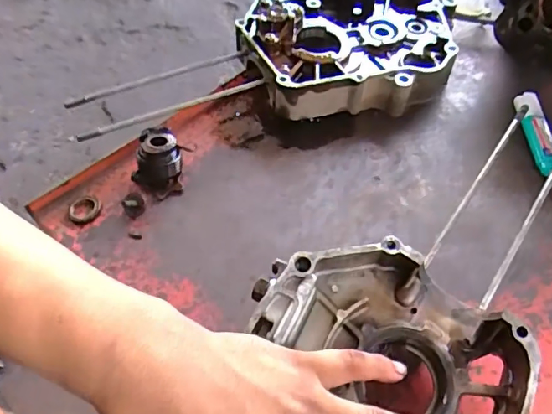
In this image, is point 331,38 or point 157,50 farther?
point 157,50

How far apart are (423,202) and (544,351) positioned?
6.12 inches

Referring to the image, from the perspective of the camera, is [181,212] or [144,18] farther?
[144,18]

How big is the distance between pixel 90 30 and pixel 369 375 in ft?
2.753

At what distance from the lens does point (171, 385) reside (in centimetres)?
22.9

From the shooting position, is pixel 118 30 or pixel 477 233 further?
pixel 118 30

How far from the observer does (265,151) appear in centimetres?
47.8

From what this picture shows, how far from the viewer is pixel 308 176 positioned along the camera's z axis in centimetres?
45.5

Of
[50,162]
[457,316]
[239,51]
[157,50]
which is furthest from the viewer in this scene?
[157,50]

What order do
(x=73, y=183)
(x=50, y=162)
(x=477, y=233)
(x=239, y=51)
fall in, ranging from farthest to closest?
(x=50, y=162) > (x=239, y=51) > (x=73, y=183) > (x=477, y=233)

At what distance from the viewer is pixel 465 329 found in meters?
0.313

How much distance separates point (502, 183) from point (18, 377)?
416mm

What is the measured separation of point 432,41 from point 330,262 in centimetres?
30.7

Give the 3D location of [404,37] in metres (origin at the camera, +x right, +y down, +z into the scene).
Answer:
(0.139, -0.182, 0.511)

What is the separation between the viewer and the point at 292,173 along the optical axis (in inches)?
18.12

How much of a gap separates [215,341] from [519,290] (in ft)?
0.817

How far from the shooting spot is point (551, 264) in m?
0.381

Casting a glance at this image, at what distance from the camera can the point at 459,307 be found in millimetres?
322

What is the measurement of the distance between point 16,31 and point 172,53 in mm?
283

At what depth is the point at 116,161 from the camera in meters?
0.463

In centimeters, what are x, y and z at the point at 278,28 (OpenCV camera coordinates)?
(0.4, -18.3, 49.7)

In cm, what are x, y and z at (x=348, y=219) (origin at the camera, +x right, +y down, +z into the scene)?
(6.5, 1.1, 42.4)

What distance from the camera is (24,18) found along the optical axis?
3.047 feet
